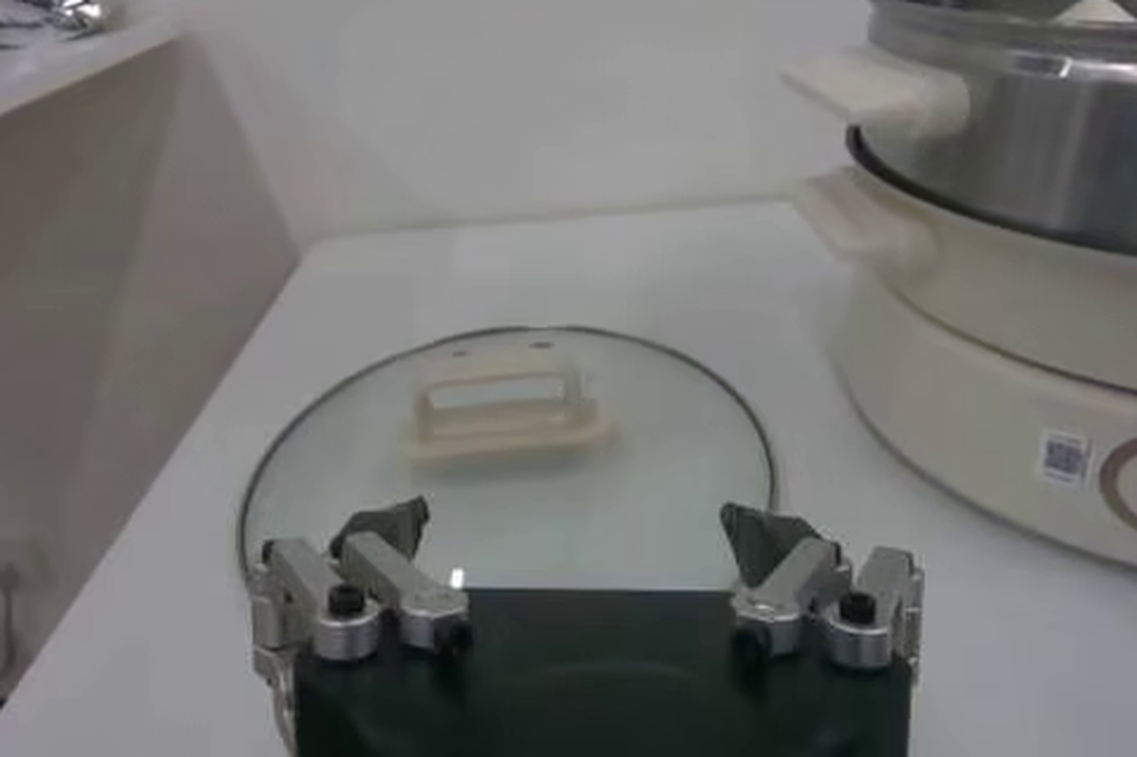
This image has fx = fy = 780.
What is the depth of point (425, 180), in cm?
71.0
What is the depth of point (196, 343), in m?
0.804
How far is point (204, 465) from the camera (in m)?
0.446
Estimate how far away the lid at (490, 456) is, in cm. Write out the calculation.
Physical span: about 28.1 cm
Edge pixels: (266, 453), (769, 461)
Span in pixels = sqrt((769 - 266)^2 + (461 - 453)^2) = 503 px
Distance = focal length * physical span / span in pixels = 780 * 28.1 / 503 = 43.6 cm
